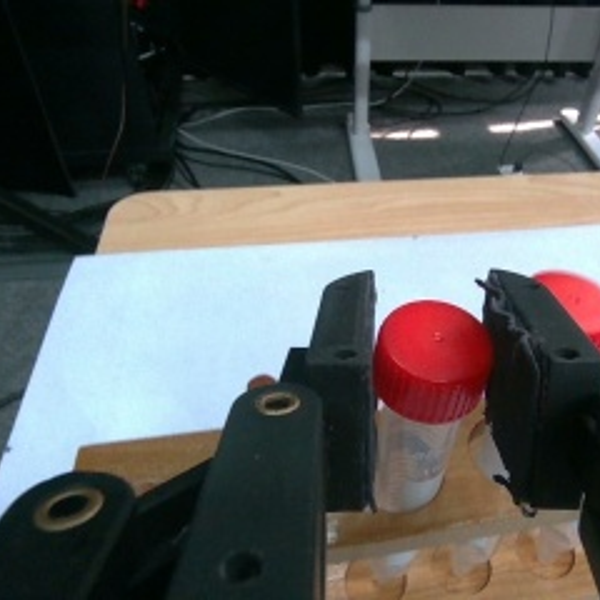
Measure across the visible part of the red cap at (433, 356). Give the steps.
Actual size ~ 2.0 cm
Edge pixels: (433, 301), (433, 423)
Size in the image = 423 - 301 = 122 px
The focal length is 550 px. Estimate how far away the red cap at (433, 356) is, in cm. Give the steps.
Distance from the camera = focal length * actual size / size in the image = 550 * 2.0 / 122 = 9.0 cm
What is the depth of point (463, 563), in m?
0.178
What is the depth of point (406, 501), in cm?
12.2
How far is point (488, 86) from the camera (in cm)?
203.2
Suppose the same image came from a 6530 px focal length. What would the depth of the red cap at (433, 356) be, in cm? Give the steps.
Distance from the camera = focal length * actual size / size in the image = 6530 * 2.0 / 122 = 107.0 cm
